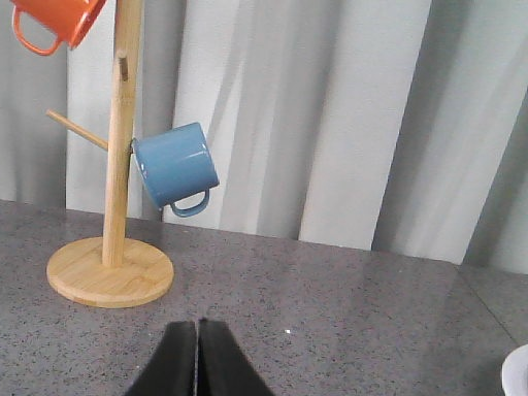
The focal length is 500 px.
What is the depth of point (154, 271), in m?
0.53
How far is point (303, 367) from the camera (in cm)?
44.1
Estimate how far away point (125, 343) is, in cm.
44.0
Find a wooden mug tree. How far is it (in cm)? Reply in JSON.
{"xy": [111, 270], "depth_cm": 52.5}
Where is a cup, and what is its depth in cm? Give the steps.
Pixel: (173, 159)
Edge pixels: (144, 183), (212, 161)
Size in the image = sqrt((212 - 144)^2 + (183 - 161)^2) = 71 px
Physical size ≈ 6.6 cm
Depth = focal length * physical size / size in the image = 500 * 6.6 / 71 = 46.5 cm
